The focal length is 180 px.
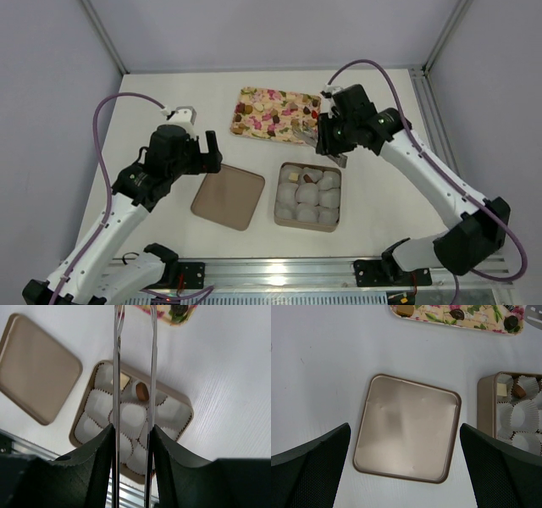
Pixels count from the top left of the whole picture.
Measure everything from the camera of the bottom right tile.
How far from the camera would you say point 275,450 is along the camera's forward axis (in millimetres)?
306

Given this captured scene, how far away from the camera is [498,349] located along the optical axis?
39.2 cm

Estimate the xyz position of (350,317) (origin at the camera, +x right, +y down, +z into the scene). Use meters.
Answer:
(-0.104, -0.166, 0.336)

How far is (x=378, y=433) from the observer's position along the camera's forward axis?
1.112ft

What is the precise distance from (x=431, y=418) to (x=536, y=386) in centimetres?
23.8

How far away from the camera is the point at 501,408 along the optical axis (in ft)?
1.17

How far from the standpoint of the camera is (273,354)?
31.1cm

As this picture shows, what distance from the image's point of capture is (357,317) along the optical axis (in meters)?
0.34

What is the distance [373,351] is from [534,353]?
0.37 m

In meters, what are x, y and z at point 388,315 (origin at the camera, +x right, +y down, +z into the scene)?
(-0.035, -0.178, 0.349)

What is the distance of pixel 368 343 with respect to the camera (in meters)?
0.34

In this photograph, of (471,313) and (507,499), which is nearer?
(507,499)

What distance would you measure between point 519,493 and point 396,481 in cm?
29.9

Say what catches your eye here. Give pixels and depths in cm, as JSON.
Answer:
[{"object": "box lid", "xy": [408, 428], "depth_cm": 34.9}]

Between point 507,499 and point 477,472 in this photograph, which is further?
point 477,472

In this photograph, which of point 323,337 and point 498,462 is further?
point 323,337

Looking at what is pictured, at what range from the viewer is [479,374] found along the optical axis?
382 millimetres

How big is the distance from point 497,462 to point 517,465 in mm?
16
